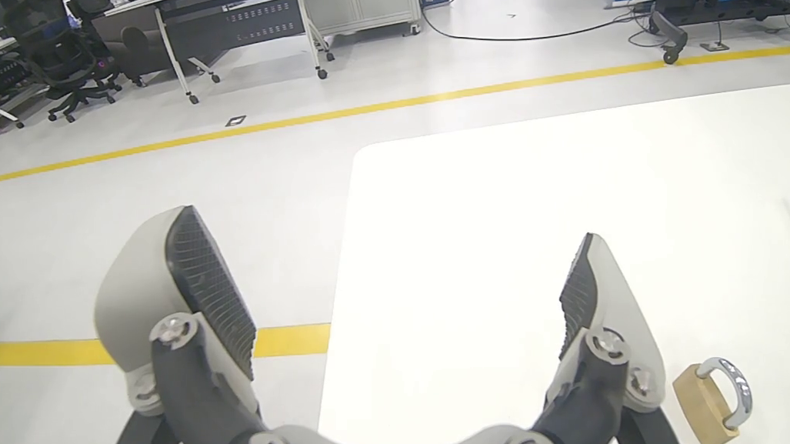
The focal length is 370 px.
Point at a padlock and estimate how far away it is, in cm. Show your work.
Location: (709, 416)
Edge pixels: (699, 364), (735, 436)
Size in the image = sqrt((735 - 699)^2 + (436 - 364)^2) = 80 px
Real size ≈ 4.4 cm
Depth = focal length * real size / size in the image = 370 * 4.4 / 80 = 20.4 cm
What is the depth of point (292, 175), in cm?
178.0
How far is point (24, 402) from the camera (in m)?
1.117
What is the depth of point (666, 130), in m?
0.441
